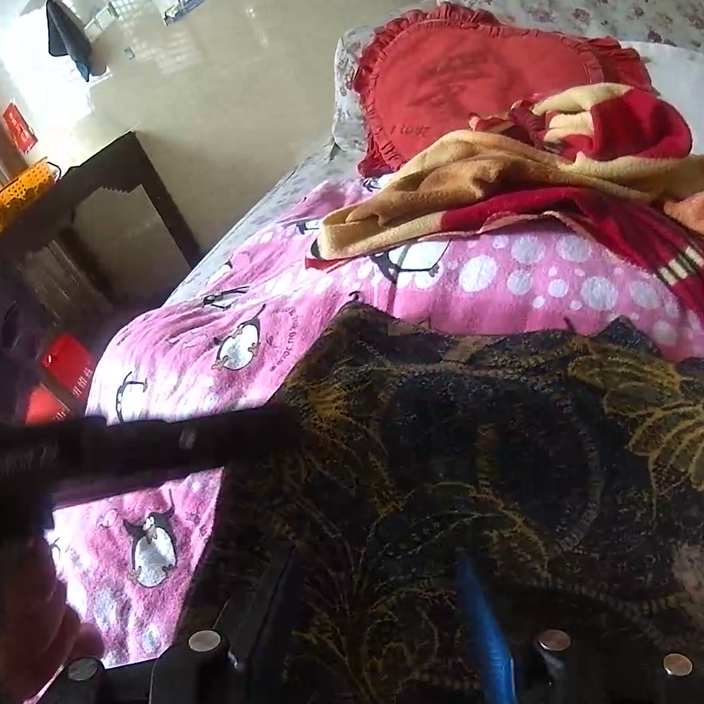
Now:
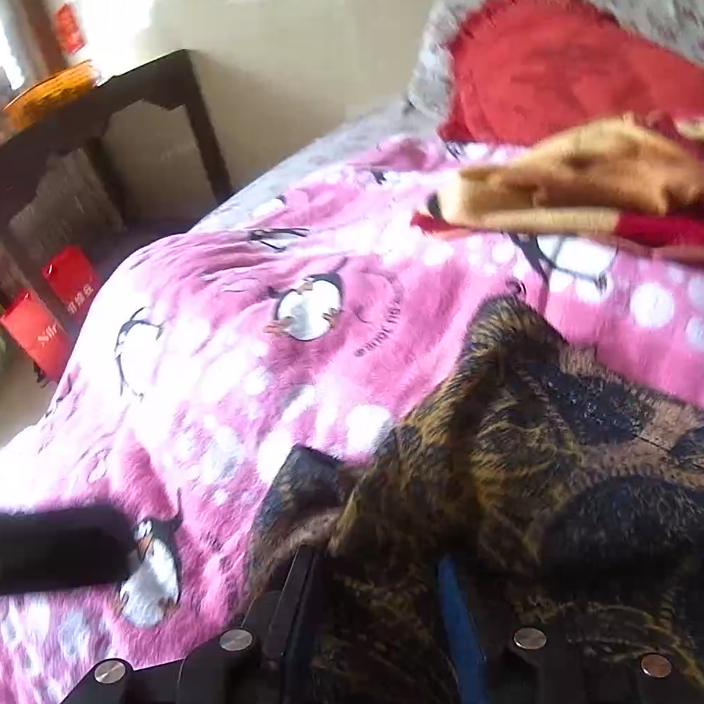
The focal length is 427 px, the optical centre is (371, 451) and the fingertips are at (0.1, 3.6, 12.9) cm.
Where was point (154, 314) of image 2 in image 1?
[139, 374]
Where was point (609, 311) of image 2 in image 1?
[439, 290]
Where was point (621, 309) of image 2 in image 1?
[450, 285]
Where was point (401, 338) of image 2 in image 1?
[297, 351]
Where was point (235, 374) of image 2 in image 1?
[195, 402]
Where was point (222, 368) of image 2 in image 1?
[187, 400]
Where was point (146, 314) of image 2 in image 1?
[133, 376]
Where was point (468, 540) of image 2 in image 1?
[329, 449]
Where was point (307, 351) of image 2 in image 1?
[240, 375]
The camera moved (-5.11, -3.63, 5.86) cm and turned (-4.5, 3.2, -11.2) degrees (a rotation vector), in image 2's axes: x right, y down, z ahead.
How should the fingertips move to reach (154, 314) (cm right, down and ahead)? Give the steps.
Match in image 1: (139, 374)
Lens distortion: too large to triangulate
Depth ≈ 20.9 cm
Right of the camera ≈ -12.2 cm
Down from the camera ≈ -7.7 cm
Offset = (right, down, depth) - fingertips = (-12.2, -7.7, 20.9) - (0.1, 3.6, 12.9) = (-12.3, -11.3, 8.0) cm
Is that point where the fingertips would close? no
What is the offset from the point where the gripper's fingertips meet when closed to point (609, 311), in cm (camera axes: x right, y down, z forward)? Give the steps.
Match in image 1: (439, 290)
Lens distortion: too large to triangulate
Depth ≈ 14.0 cm
Right of the camera ≈ 9.2 cm
Down from the camera ≈ -5.4 cm
Offset = (right, down, depth) - fingertips = (9.2, -5.4, 14.0) - (0.1, 3.6, 12.9) = (9.1, -9.0, 1.1) cm
Is that point where the fingertips would close? no
